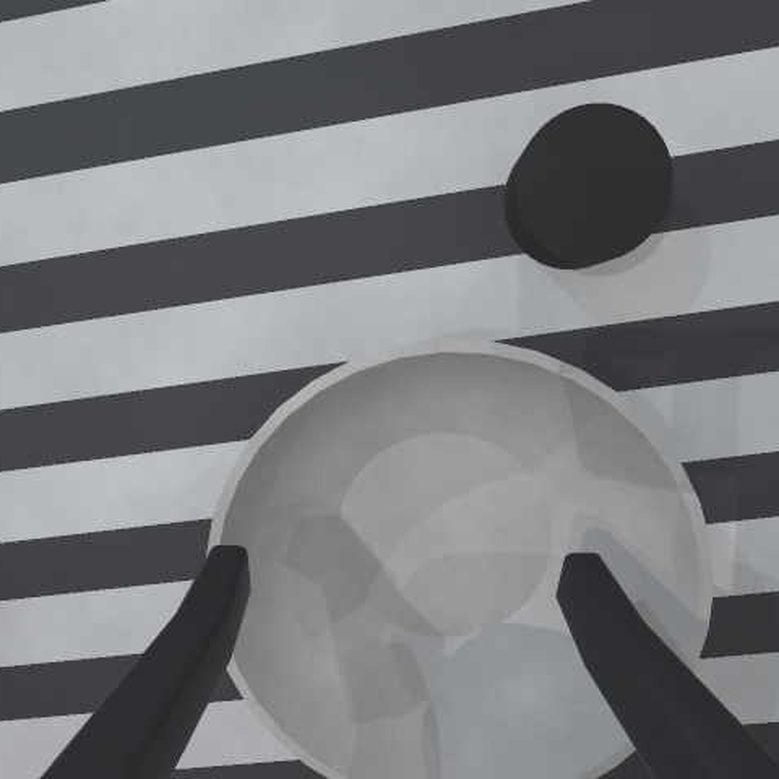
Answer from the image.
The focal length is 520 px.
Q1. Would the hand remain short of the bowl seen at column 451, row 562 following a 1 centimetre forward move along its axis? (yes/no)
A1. yes

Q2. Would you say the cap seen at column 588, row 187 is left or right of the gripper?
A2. right

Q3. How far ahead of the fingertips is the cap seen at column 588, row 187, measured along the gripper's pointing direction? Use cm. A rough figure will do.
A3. 5

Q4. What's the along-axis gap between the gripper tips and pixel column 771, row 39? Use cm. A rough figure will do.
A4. 7

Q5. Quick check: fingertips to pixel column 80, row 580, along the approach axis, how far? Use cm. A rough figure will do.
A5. 4

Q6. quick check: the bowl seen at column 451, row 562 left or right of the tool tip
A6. right

